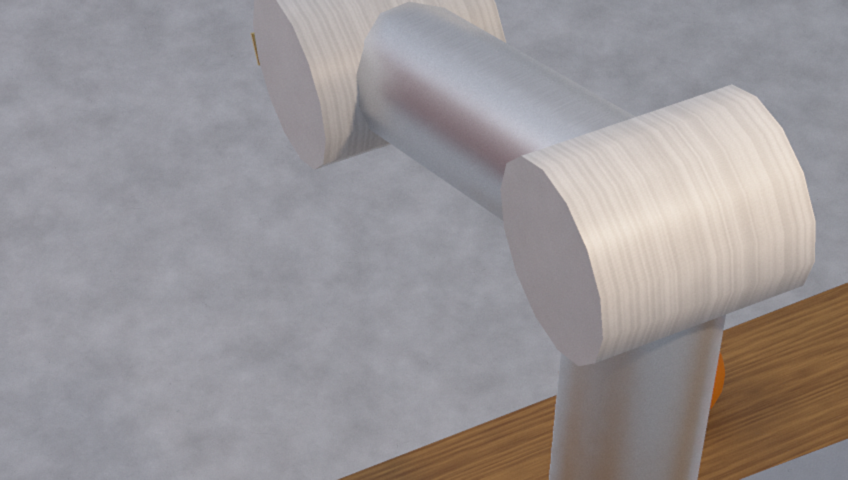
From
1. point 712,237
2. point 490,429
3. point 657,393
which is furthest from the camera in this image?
point 490,429

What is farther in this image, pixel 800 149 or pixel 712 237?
pixel 800 149

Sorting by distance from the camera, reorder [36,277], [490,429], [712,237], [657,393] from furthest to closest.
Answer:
1. [36,277]
2. [490,429]
3. [657,393]
4. [712,237]

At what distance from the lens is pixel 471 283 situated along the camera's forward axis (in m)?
2.796

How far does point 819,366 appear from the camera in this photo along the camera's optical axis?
6.082 feet

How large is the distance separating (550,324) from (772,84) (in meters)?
1.946

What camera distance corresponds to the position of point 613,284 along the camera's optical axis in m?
1.071

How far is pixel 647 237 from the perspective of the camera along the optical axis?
42.29 inches

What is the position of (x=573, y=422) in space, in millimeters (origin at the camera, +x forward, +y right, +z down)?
(1215, 79, 96)

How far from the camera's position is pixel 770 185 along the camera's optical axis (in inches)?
43.03

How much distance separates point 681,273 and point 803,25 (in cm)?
209.0

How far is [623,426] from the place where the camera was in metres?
1.192

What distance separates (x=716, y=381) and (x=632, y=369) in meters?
0.634

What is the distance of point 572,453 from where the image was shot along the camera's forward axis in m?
1.234

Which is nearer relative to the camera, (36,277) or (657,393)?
(657,393)

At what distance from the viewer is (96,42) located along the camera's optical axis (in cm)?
309.7

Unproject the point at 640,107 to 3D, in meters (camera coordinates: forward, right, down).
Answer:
(3.006, 0.282, -0.172)

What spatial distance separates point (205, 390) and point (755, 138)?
165.2 centimetres

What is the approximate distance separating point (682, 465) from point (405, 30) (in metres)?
0.283

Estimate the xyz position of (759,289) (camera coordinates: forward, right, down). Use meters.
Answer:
(1.116, 0.162, 0.024)

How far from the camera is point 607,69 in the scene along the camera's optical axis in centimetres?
305.6

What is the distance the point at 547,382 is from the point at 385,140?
1.386m

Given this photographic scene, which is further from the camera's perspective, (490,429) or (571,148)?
(490,429)
